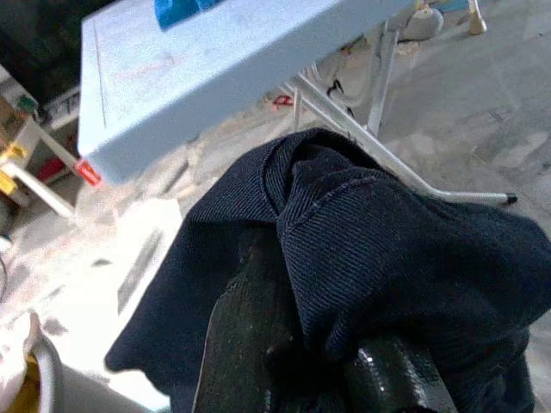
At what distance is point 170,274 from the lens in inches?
4.21

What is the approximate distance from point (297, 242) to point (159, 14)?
21.15 inches

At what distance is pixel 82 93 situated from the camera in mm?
471

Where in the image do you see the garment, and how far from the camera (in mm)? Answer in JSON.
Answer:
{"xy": [379, 249], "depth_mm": 58}

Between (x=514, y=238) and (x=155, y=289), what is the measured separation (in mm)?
100

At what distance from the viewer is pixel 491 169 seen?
3.434 feet

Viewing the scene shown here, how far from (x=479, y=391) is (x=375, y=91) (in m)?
0.722

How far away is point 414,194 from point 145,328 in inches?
3.77

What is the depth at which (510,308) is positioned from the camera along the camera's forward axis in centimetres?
7.5

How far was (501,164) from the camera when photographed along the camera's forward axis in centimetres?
104.2

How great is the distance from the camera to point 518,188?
972mm

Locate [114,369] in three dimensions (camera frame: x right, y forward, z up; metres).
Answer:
(-0.062, 0.132, -0.062)

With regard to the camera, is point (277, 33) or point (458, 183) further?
point (458, 183)

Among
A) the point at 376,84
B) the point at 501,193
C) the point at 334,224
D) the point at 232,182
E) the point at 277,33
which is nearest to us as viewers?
the point at 334,224

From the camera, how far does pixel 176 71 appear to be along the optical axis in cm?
37.8

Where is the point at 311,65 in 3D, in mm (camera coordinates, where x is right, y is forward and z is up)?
(34, 364, 146)

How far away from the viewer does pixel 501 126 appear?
44.59 inches
